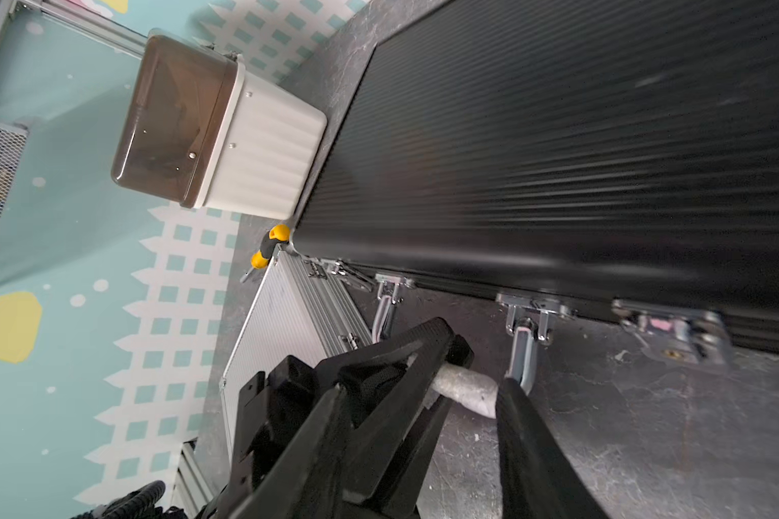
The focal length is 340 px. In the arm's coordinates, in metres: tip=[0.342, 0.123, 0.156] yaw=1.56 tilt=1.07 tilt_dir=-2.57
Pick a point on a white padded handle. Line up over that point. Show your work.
White padded handle: at (465, 391)
Where the gripper would land: (601, 391)
Offset right in the image ≈ -0.026 m
Offset up in the image ≈ 0.002 m
Image right, in the arm's axes = (cos(yaw), sin(yaw)) = (cos(1.56), sin(1.56)) = (0.011, 1.000)
Image up, in the arm's axes = (-sin(yaw), cos(yaw)) = (-1.000, 0.011)
Move = offset right × image right + offset up × image up = -0.026 × (0.011, 1.000) + 0.002 × (-1.000, 0.011) = (-0.002, -0.026) m
Target = tip + move = (0.342, 0.123) + (-0.002, -0.026) = (0.340, 0.097) m
Length of the move = √((-0.002)² + (-0.026)²) = 0.026 m
Already lined up (within 0.02 m)? 0.026 ≥ 0.02, so no
